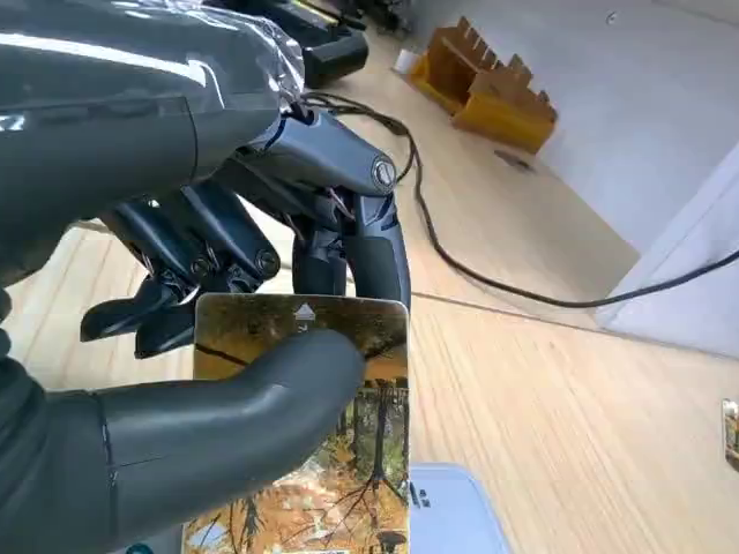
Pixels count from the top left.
Query: Determine whether pixel 711,262 is positioned at a distance of less than 300 mm from the camera.
a: Yes b: No
Result: b
Query: distance camera pixel 707,204
a: 151 mm b: 329 mm c: 223 mm d: 102 mm
Result: b
Query: Find the depth of the yellow-and-brown holder at 485,87.
a: 665 mm b: 1255 mm c: 352 mm d: 186 mm
Result: a
Query: What distance is pixel 73,329 from the camera at?
a: 194 mm b: 116 mm
Result: a
Query: Which one is farther, camera-wise: pixel 724,191 or pixel 539,115?
a: pixel 724,191 b: pixel 539,115
Result: b
